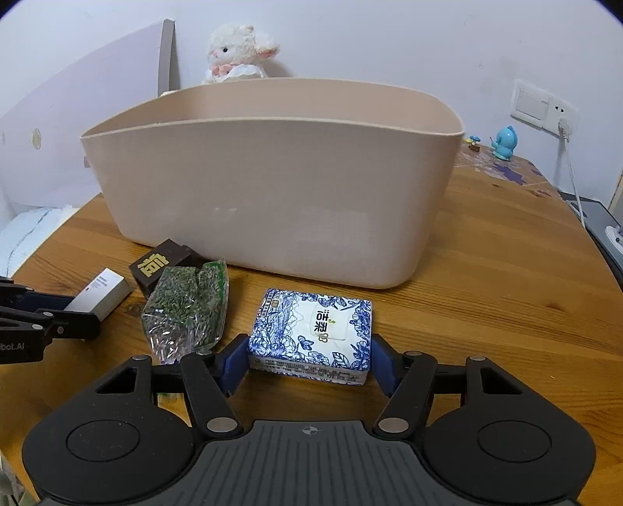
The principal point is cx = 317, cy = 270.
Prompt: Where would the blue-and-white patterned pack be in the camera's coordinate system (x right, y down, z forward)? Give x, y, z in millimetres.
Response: [2, 29, 132]

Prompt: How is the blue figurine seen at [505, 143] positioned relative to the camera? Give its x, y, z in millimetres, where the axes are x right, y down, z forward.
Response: [376, -253, 428]

